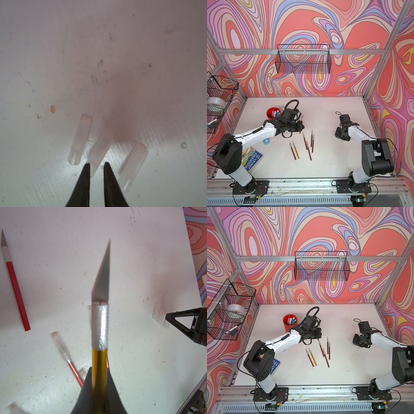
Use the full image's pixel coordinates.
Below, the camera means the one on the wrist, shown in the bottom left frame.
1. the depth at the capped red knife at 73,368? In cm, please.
19.3
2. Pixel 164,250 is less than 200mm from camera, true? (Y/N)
N
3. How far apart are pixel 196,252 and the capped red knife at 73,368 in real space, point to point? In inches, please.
24.9
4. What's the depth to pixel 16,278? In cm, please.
16.1
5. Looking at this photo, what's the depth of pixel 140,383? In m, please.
0.277
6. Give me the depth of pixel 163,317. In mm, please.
341
